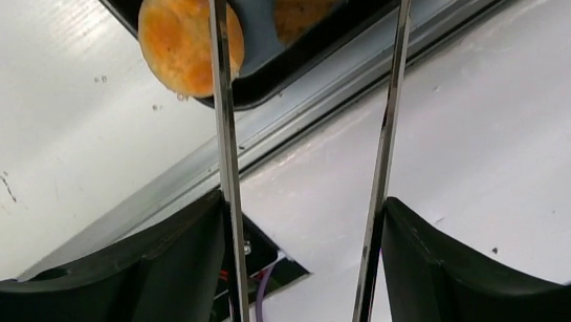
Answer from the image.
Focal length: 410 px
Is the round glazed bun at (175, 38) to the gripper's left or to its right?
Options: right | left
left
How much reach is still needed along the approach axis to get level with the round glazed bun at (175, 38)?
Options: 48.8 centimetres | 11.4 centimetres | 5.5 centimetres | 23.6 centimetres
11.4 centimetres
